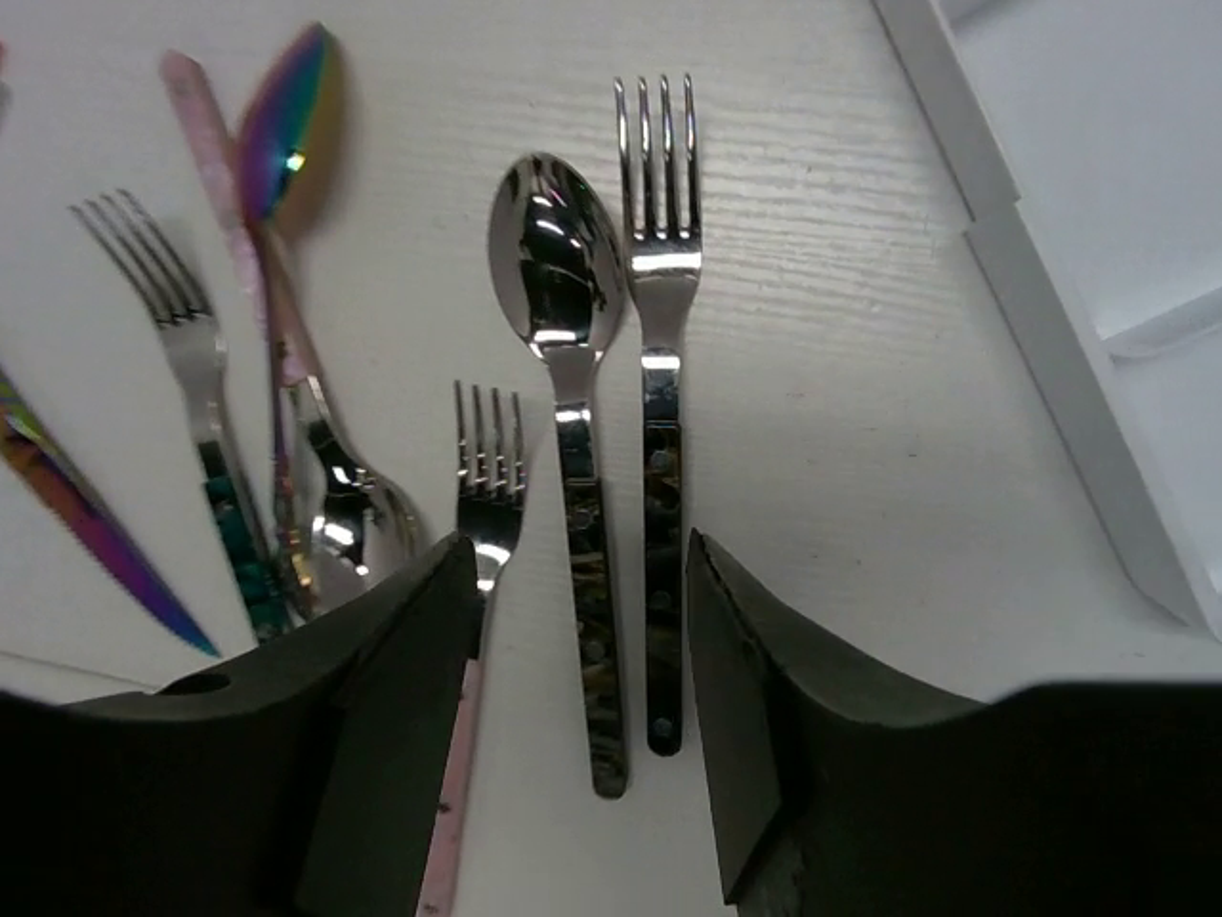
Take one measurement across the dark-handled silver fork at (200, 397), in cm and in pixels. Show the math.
True size ≈ 14.1 cm
Edge pixels: (113, 193), (270, 558)
Size in the image = √((270 - 113)² + (558 - 193)²) = 397 px
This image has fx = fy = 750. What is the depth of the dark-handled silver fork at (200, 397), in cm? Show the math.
Distance = focal length · true size / size in the image = 750 · 14.1 / 397 = 26.6 cm
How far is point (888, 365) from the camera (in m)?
0.229
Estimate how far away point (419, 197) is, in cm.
24.4
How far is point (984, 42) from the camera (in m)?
0.206
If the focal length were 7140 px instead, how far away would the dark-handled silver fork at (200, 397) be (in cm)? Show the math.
Distance = focal length · true size / size in the image = 7140 · 14.1 / 397 = 253.6 cm
